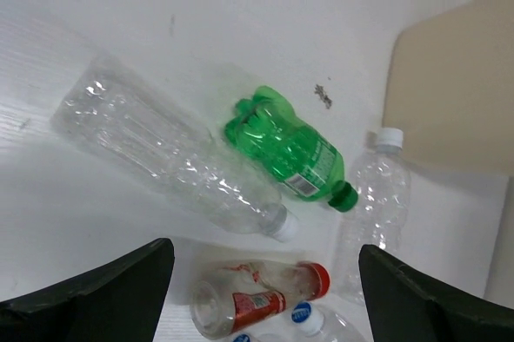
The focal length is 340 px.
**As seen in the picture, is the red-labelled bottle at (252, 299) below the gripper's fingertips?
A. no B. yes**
B

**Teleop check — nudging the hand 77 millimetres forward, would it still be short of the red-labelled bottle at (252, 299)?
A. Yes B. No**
B

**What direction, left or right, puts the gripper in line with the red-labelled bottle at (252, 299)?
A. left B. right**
A

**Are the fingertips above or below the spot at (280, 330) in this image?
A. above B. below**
A

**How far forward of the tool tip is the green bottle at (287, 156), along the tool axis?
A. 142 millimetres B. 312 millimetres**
A

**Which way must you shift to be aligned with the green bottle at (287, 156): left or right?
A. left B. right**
B

